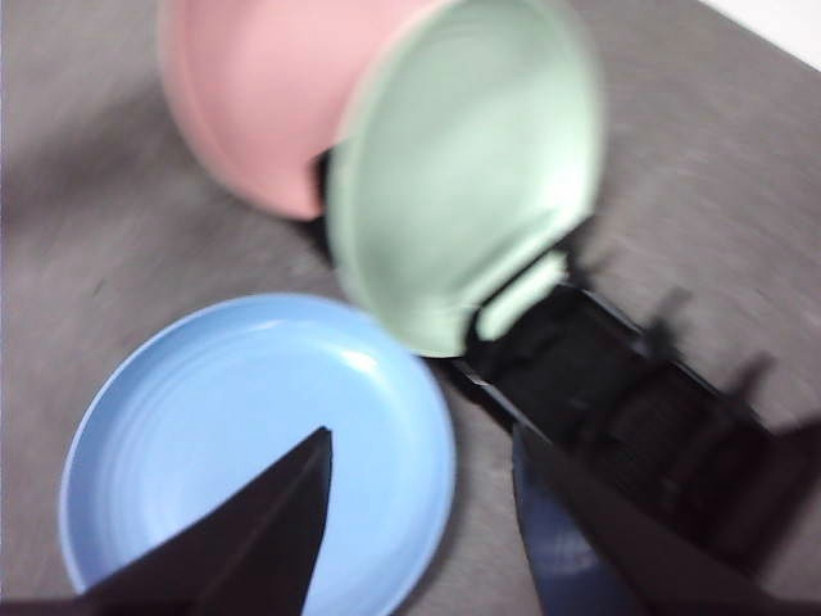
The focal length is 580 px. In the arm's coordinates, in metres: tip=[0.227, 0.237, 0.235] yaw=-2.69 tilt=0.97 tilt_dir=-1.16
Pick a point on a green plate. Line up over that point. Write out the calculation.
Green plate: pixel (466, 167)
Where the gripper would land: (392, 588)
Gap right in the image ≈ 0.034 m
Gap up in the image ≈ 0.216 m
Image right, in the arm's axes = (cos(yaw), sin(yaw)) = (cos(-2.69), sin(-2.69)) = (-0.900, -0.436)
Image up, in the arm's axes = (-sin(yaw), cos(yaw)) = (0.436, -0.900)
Move = gap right * image right + gap up * image up = 0.034 * (-0.900, -0.436) + 0.216 * (0.436, -0.900) = (0.064, -0.209) m
New position = tip + move = (0.227, 0.237) + (0.064, -0.209) = (0.291, 0.028) m
Length of the move = sqrt(0.064^2 + (-0.209)^2) = 0.219 m
Lined up before moving (within 0.02 m)? 0.219 >= 0.02, so no
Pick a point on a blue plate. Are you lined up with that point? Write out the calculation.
Blue plate: pixel (240, 379)
Where the gripper would land: (392, 588)
Gap right in the image ≈ -0.093 m
Gap up in the image ≈ 0.112 m
Image right, in the arm's axes = (cos(yaw), sin(yaw)) = (cos(-2.69), sin(-2.69)) = (-0.900, -0.436)
Image up, in the arm's axes = (-sin(yaw), cos(yaw)) = (0.436, -0.900)
Move = gap right * image right + gap up * image up = -0.093 * (-0.900, -0.436) + 0.112 * (0.436, -0.900) = (0.133, -0.060) m
New position = tip + move = (0.227, 0.237) + (0.133, -0.060) = (0.360, 0.177) m
Length of the move = sqrt(0.133^2 + (-0.060)^2) = 0.146 m
Lined up (within 0.02 m)? 0.146 >= 0.02, so no
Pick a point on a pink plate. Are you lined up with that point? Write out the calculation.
Pink plate: pixel (261, 73)
Where the gripper would land: (392, 588)
Gap right in the image ≈ -0.090 m
Gap up in the image ≈ 0.264 m
Image right, in the arm's axes = (cos(yaw), sin(yaw)) = (cos(-2.69), sin(-2.69)) = (-0.900, -0.436)
Image up, in the arm's axes = (-sin(yaw), cos(yaw)) = (0.436, -0.900)
Move = gap right * image right + gap up * image up = -0.090 * (-0.900, -0.436) + 0.264 * (0.436, -0.900) = (0.196, -0.198) m
New position = tip + move = (0.227, 0.237) + (0.196, -0.198) = (0.423, 0.039) m
Length of the move = sqrt(0.196^2 + (-0.198)^2) = 0.279 m
Lined up (within 0.02 m)? 0.279 >= 0.02, so no
